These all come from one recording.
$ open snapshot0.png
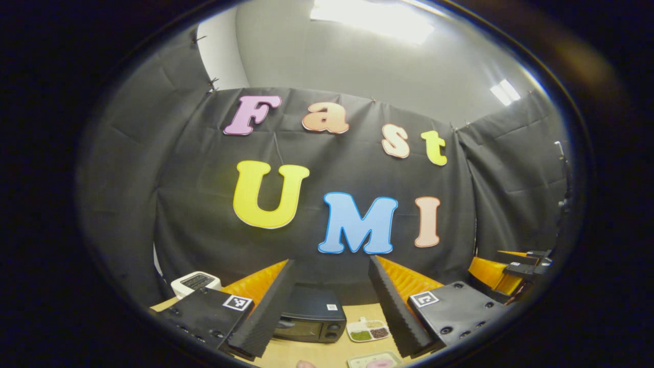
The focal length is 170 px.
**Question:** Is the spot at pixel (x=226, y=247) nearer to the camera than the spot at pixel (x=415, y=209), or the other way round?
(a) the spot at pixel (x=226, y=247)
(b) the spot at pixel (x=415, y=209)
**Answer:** a

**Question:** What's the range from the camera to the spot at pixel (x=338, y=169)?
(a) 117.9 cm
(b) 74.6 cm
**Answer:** b

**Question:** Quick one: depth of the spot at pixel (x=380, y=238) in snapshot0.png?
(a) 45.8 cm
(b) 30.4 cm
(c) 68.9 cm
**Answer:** c

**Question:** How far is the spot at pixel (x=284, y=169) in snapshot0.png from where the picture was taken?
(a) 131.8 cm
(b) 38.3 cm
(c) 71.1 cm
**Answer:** c

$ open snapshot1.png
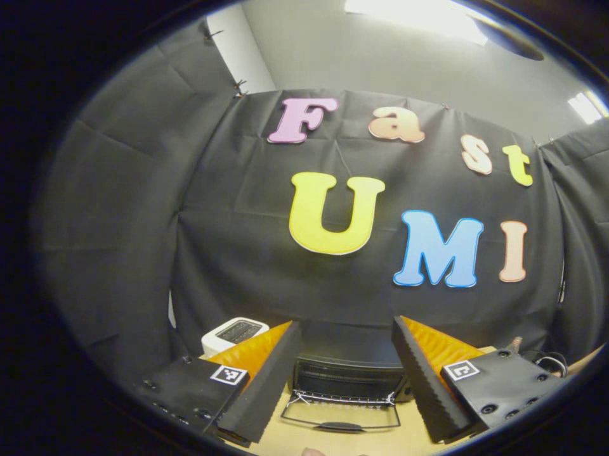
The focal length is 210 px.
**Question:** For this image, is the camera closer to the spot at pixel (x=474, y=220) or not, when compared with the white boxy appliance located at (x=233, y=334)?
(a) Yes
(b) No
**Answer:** b

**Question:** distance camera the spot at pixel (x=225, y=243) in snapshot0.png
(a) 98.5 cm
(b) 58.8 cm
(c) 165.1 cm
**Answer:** b

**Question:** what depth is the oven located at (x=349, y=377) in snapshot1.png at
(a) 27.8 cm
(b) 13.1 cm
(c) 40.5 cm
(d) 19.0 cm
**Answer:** c

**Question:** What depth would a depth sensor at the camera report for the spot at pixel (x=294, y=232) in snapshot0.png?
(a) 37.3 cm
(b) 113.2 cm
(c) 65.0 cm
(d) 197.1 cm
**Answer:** c

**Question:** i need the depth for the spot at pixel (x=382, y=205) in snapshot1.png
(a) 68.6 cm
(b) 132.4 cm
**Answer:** a

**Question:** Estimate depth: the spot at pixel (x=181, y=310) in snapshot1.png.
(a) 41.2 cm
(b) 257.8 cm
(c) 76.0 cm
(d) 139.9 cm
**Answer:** c

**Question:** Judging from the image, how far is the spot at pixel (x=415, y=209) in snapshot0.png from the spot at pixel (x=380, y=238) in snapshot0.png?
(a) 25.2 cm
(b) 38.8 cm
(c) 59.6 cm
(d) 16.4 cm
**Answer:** a

